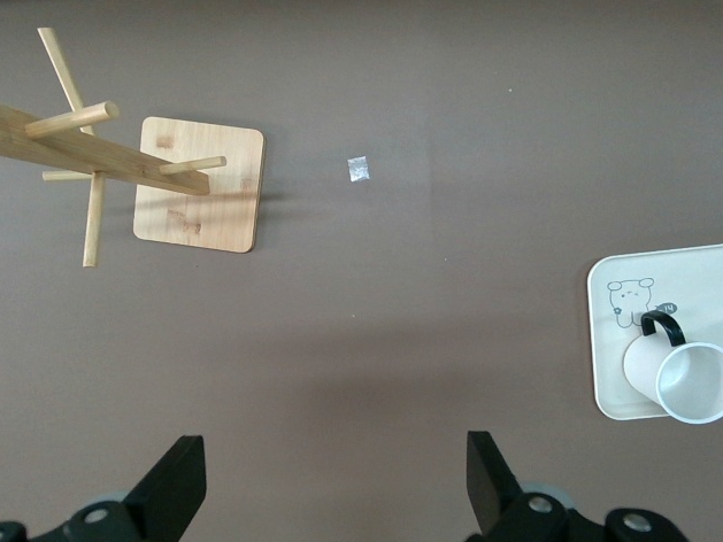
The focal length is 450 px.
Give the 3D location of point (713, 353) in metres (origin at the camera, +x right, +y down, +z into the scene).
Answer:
(0.406, 0.095, 0.504)

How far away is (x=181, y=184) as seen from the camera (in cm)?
50.4

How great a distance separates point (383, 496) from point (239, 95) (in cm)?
56.9

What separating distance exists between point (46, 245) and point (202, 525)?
444 mm

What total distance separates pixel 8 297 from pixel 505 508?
72.5 cm

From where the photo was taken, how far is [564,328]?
57.9 centimetres

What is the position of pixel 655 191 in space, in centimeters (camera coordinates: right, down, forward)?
(37.6, -10.2, 56.1)

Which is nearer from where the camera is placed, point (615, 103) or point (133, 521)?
point (133, 521)

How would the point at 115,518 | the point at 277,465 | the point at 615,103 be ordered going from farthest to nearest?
the point at 277,465, the point at 615,103, the point at 115,518

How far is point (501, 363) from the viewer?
585 millimetres

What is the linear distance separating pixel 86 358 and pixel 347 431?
373 mm

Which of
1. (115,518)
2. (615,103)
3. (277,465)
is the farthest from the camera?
(277,465)

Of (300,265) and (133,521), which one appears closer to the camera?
(133,521)

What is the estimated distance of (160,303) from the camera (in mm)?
603

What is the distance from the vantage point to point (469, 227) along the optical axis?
0.57 metres

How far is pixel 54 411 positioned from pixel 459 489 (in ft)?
1.88

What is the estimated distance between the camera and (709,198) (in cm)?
55.8

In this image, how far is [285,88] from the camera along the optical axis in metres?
0.57

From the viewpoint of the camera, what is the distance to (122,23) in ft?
1.90

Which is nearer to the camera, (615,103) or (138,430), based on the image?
(615,103)

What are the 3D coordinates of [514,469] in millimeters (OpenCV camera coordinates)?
(207, 268, 593)

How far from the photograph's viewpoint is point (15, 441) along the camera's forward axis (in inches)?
24.65

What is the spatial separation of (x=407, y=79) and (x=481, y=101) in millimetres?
97
